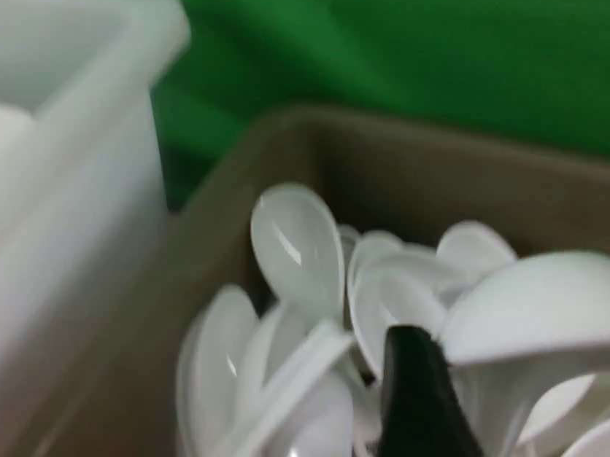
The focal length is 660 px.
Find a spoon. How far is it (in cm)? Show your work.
Position in the image: (295, 235)
Edge pixels: (257, 262), (341, 248)
Apparent span = √((341 − 257)² + (262 − 248)²) = 85 px
Physical span ≈ 3.2 cm
Depth = focal length × physical span / apparent span = 660 × 3.2 / 85 = 24.8 cm
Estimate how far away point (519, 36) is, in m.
0.238
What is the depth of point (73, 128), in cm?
23.8
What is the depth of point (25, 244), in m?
0.237
